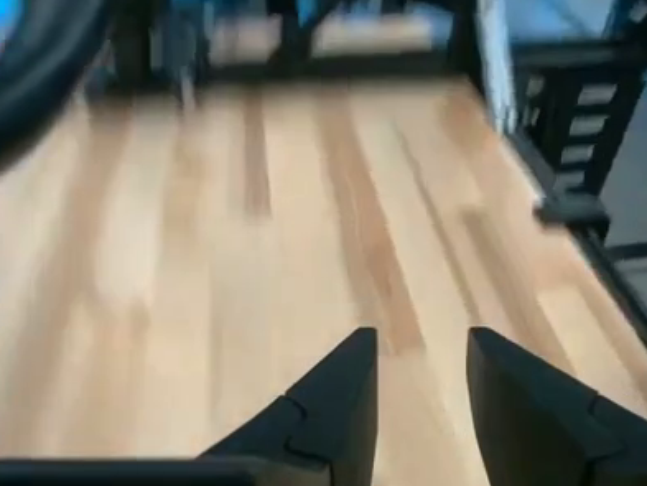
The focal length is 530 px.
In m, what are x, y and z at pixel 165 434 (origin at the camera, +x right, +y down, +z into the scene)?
(-0.086, 0.106, 0.300)

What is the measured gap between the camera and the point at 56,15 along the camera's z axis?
97 mm

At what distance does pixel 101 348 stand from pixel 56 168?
22.8 centimetres

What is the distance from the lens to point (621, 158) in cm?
202.8

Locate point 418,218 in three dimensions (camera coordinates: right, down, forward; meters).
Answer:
(0.079, -0.020, 0.433)

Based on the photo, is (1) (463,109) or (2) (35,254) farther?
(1) (463,109)

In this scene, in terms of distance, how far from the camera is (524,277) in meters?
0.377

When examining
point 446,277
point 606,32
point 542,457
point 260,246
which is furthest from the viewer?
point 606,32

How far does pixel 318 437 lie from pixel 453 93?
0.590 m

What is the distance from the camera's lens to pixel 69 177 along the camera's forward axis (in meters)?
0.493

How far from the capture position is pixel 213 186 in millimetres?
476

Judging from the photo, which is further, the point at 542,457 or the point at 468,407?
the point at 468,407

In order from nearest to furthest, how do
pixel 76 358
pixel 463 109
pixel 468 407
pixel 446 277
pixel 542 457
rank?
pixel 542 457 → pixel 468 407 → pixel 76 358 → pixel 446 277 → pixel 463 109

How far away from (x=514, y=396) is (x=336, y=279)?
0.310 m

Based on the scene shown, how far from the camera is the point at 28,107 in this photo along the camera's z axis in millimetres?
89

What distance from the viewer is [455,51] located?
1.988ft

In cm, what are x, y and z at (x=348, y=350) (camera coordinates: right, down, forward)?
(0.5, 1.9, 9.4)

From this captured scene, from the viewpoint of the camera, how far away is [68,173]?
49.8 centimetres

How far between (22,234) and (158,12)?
0.875 feet

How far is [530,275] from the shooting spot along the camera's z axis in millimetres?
378

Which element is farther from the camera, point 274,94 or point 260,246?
point 274,94

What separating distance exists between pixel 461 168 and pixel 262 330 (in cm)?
24.7

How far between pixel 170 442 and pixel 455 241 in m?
0.244
